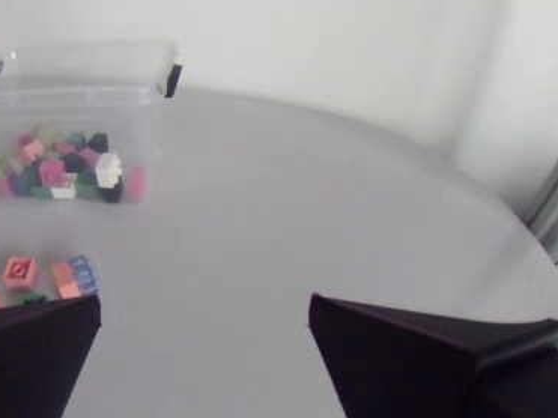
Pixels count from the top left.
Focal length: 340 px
Is the point at (121, 140) farther from the camera than the point at (310, 41), or is it the other way around? Answer in JSON.
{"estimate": "point at (310, 41)"}
Is the point at (453, 125) more remote from the camera than the point at (309, 405)? Answer in JSON.
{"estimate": true}
Estimate how far from the lens the point at (459, 251) is. Measure in centimetres. Answer in JSON.
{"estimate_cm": 49.0}
